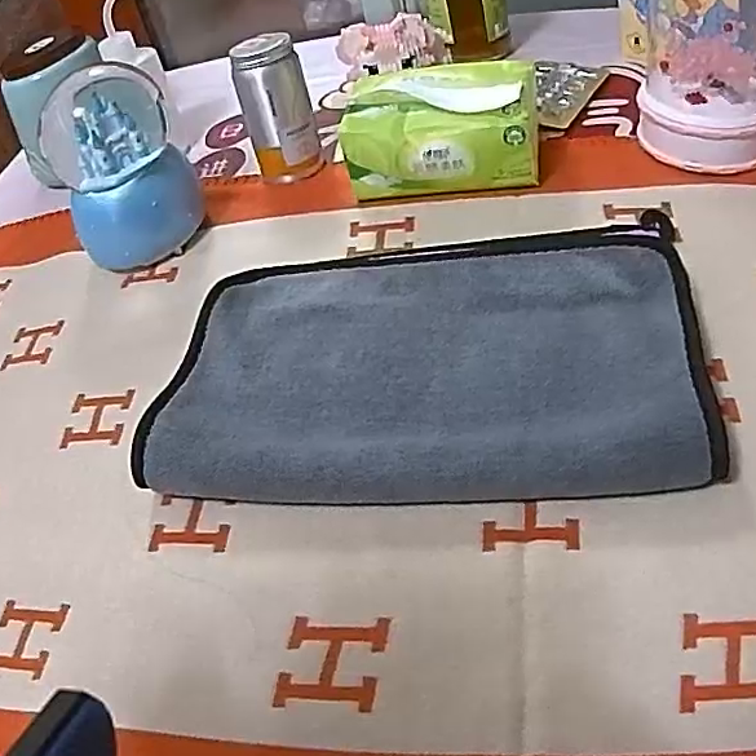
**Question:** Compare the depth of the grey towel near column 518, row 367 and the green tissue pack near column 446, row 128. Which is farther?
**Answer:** The green tissue pack, by depth.

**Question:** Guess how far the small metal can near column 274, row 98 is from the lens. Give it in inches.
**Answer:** I'd say 20.9 in.

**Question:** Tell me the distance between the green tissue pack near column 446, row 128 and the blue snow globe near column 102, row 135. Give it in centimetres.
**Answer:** Just about 24.1 cm.

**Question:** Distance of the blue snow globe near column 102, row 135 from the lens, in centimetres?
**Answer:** Looks like 48.2 cm.

